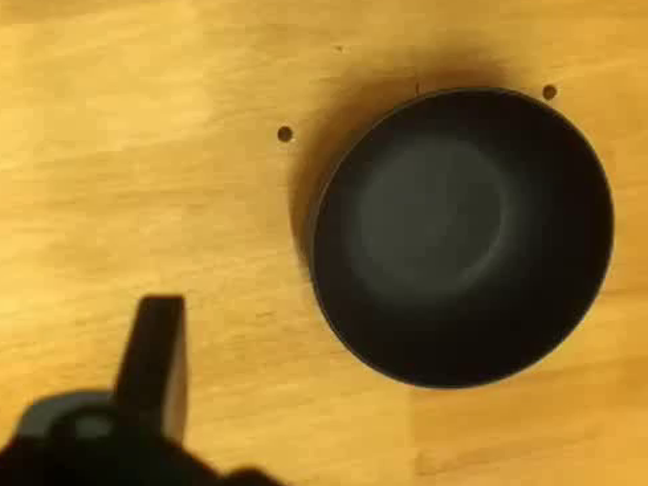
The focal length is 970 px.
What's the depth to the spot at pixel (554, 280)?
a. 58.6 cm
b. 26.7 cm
a. 58.6 cm
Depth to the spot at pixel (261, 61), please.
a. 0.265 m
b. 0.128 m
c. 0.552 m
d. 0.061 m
c. 0.552 m
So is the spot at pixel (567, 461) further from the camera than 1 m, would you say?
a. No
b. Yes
a. No
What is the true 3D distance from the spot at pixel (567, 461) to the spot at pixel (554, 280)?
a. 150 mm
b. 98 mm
a. 150 mm
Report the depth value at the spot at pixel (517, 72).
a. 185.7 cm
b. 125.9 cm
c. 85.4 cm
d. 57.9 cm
d. 57.9 cm
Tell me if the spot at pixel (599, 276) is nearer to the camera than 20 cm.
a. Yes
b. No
b. No
